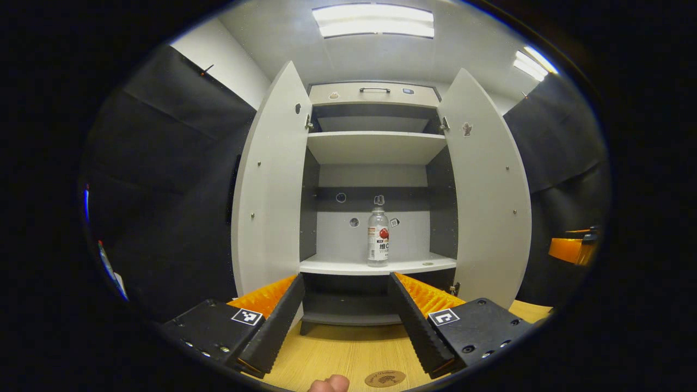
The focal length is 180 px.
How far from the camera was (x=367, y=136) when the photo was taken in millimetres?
493

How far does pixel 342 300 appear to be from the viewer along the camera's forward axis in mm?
547

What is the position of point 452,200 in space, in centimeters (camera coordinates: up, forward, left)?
(-0.2, 46.9, -30.0)

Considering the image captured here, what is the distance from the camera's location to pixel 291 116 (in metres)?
0.347

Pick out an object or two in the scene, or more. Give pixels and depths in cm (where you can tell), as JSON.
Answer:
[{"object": "bottle", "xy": [377, 237], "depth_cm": 44.8}, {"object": "round coaster", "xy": [385, 378]}, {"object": "cabinet", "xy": [375, 94], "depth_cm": 50.3}, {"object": "wooden desk", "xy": [349, 349]}]

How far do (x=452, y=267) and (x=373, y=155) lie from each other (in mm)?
503

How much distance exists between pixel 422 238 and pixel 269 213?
0.594 meters

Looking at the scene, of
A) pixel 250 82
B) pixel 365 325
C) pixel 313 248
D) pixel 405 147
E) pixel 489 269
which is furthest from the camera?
pixel 250 82

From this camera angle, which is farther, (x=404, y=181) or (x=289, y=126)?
(x=404, y=181)

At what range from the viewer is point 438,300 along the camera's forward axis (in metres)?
0.087

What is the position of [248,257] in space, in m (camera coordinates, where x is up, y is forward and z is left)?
(-0.090, 0.199, 0.142)

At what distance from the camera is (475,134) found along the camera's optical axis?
1.014ft

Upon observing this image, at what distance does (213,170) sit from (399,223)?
0.955 meters

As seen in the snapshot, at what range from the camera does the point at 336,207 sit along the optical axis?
688 mm

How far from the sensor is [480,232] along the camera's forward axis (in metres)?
0.317

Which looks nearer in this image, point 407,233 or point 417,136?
point 417,136

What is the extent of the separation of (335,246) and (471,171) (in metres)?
0.557

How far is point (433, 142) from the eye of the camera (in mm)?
495
